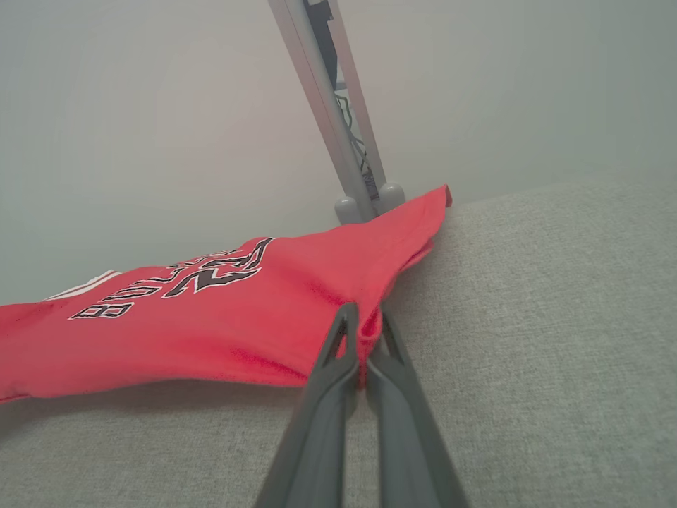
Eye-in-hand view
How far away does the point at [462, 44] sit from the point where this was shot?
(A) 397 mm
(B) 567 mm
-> (A)
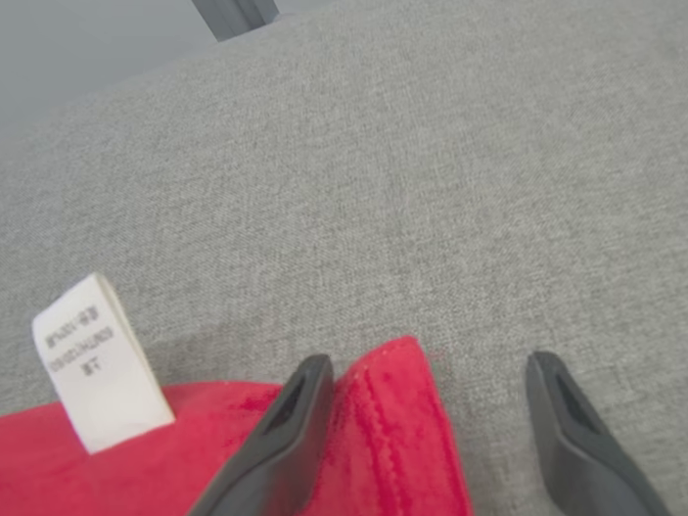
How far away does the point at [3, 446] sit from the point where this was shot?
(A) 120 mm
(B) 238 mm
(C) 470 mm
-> (A)
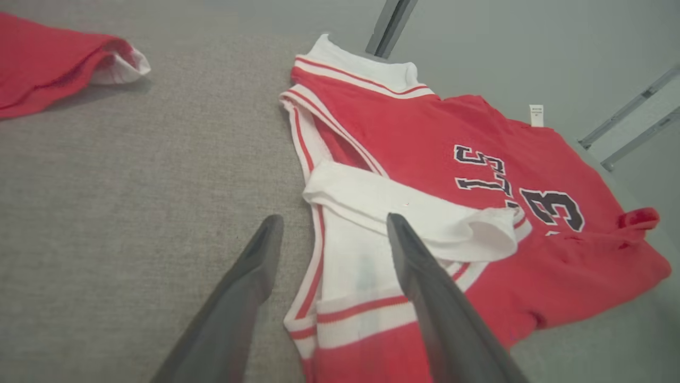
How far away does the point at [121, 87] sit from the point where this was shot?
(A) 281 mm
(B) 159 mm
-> (B)
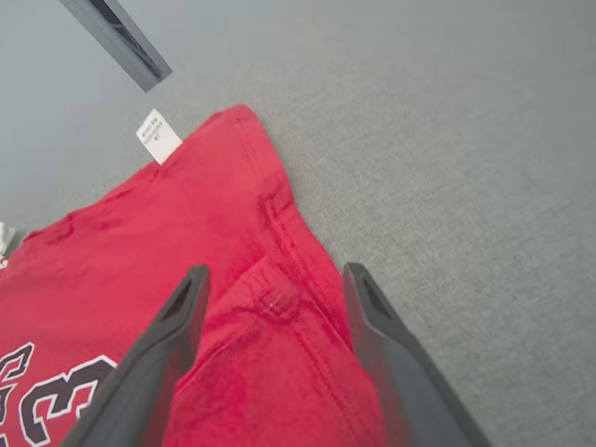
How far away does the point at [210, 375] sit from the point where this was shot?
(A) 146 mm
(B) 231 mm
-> (A)
